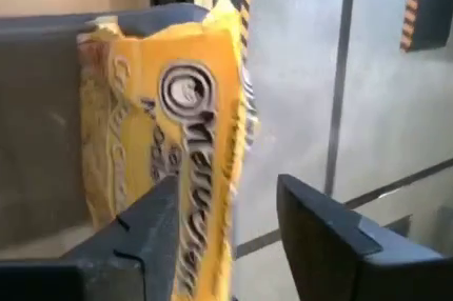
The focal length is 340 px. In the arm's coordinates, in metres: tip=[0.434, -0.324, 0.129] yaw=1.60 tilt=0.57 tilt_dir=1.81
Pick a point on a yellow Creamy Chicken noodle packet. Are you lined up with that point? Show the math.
Yellow Creamy Chicken noodle packet: pixel (169, 120)
Going straight down, the gripper lands at: (210, 174)
Error right in the image: about -0.008 m
Error up in the image: about 0.017 m
Image right, in the arm's axes = (cos(yaw), sin(yaw)) = (cos(1.60), sin(1.60)) = (-0.029, 1.000)
Image up, in the arm's axes = (-sin(yaw), cos(yaw)) = (-1.000, -0.029)
Move = error right * image right + error up * image up = -0.008 * (-0.029, 1.000) + 0.017 * (-1.000, -0.029) = (-0.017, -0.008) m
Goal = tip + move = (0.434, -0.324) + (-0.017, -0.008) = (0.417, -0.332) m
Distance to move = sqrt((-0.017)^2 + (-0.008)^2) = 0.019 m
Lined up (within 0.02 m)? 0.019 < 0.02, so yes
